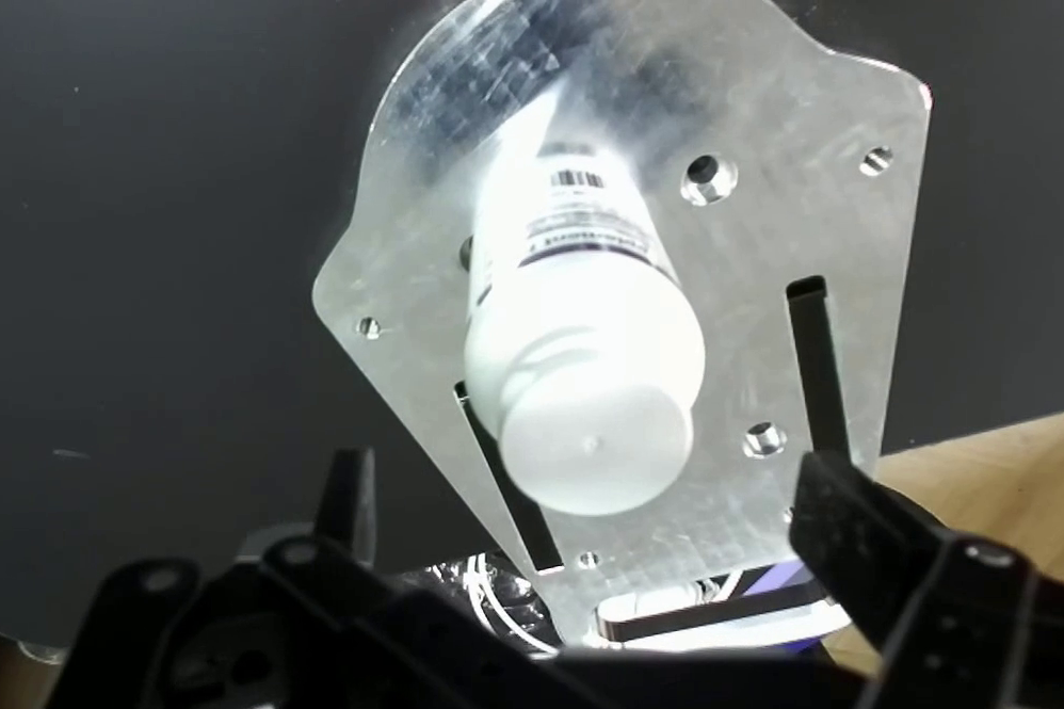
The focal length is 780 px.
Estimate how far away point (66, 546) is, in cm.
35.9
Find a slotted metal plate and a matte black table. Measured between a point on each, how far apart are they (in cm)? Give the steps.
Slotted metal plate: pixel (855, 213), depth ~ 23.2 cm
Matte black table: pixel (75, 268), depth ~ 27.9 cm
Difference across the image ~ 25.4 cm
Depth difference = 27.9 - 23.2 = 4.7 cm
Straight-line distance = sqrt(difference across the image**2 + depth difference**2) = sqrt(25.4**2 + 4.7**2) = 25.8 cm
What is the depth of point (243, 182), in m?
0.258
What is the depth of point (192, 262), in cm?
27.4
